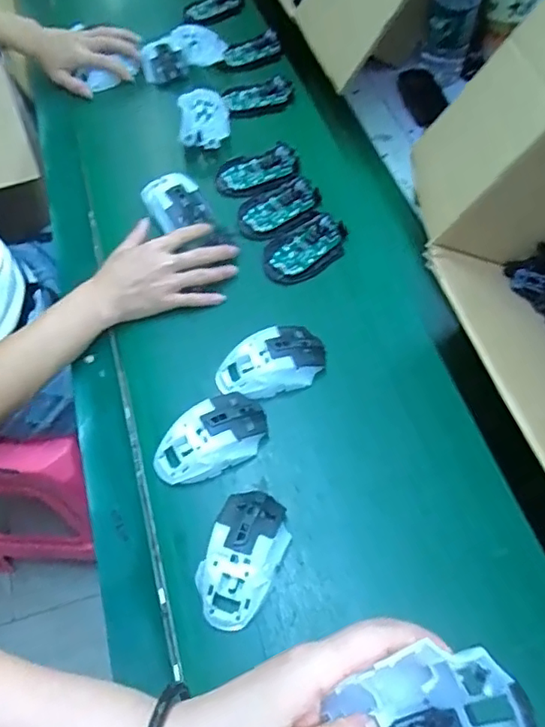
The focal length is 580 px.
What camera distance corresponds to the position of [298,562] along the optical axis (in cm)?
52.1

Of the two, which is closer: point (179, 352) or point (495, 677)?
point (495, 677)

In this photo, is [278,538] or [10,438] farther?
[10,438]

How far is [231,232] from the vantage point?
721 mm

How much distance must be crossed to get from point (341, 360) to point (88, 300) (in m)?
0.280

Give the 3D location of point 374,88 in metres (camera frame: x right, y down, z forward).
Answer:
(0.156, -0.420, 0.888)

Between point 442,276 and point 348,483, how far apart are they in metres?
0.218

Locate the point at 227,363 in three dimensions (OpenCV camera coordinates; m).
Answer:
(-0.047, 0.000, 0.615)

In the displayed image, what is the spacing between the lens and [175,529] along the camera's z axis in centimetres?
54.8

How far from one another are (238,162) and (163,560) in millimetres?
530

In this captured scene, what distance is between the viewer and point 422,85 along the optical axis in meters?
0.909

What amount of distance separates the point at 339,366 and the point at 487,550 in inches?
9.13

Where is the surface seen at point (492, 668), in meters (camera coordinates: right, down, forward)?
(0.097, 0.133, 0.254)

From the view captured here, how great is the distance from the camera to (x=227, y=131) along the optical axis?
79.9 cm

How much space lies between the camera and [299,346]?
2.008 feet

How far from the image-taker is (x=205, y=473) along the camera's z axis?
56.6 cm

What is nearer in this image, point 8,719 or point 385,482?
point 8,719

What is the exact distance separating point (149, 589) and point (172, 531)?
5.4 cm

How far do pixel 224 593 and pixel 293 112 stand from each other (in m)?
0.686

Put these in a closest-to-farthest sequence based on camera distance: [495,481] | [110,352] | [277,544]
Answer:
[277,544] → [495,481] → [110,352]

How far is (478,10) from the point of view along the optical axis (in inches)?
31.99

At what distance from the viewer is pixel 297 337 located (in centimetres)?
62.0

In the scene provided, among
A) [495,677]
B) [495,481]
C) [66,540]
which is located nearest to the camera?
[495,677]
